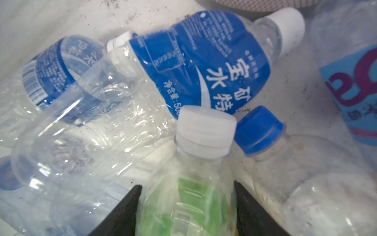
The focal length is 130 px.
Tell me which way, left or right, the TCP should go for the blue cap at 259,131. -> right
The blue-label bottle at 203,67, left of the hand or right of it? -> right
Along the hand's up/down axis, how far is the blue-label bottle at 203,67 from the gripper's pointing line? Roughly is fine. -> up by 3 inches
